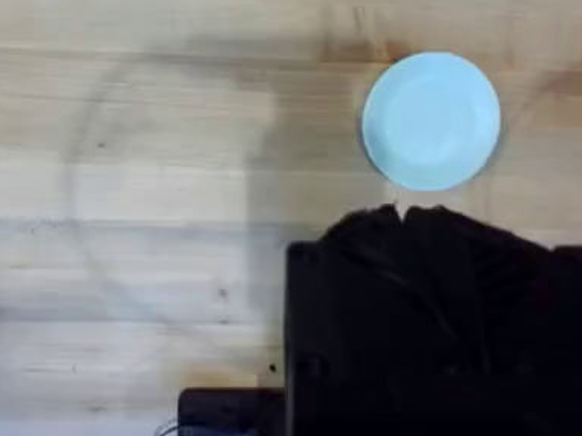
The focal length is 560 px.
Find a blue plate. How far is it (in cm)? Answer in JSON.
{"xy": [431, 121], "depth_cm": 46.3}
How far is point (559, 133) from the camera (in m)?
0.475
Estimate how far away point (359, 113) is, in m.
0.464
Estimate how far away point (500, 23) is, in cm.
45.9
